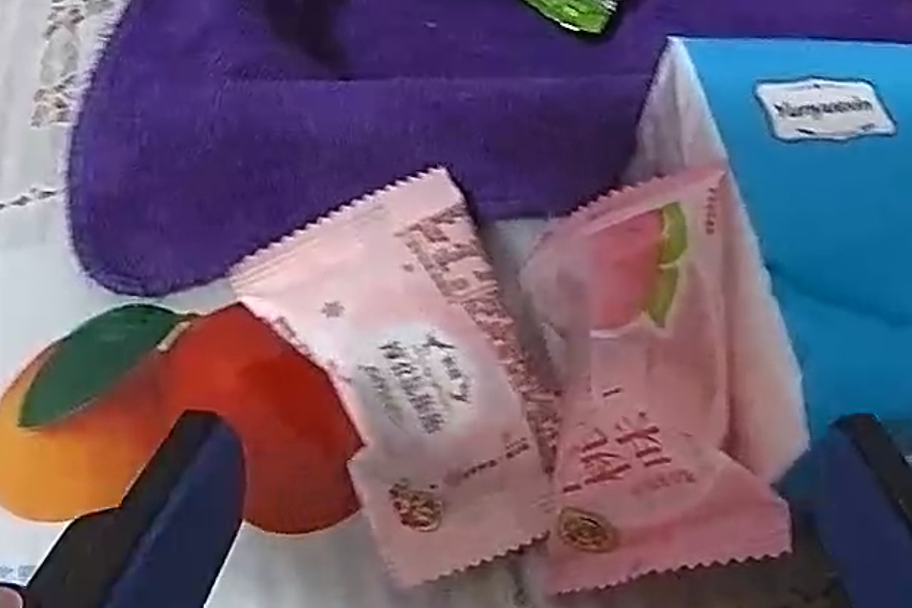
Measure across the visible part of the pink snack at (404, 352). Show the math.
Physical size: about 7.5 cm
Edges: (333, 214), (507, 551)
Apparent size = sqrt((507 - 333)^2 + (551 - 214)^2) = 379 px
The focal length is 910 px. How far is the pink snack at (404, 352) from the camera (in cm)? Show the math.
Depth = focal length * physical size / apparent size = 910 * 7.5 / 379 = 18.0 cm
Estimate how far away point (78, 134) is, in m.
0.177
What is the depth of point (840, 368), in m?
0.135
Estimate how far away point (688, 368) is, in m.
0.147
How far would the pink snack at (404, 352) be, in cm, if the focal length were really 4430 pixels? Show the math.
Depth = focal length * physical size / apparent size = 4430 * 7.5 / 379 = 87.7 cm
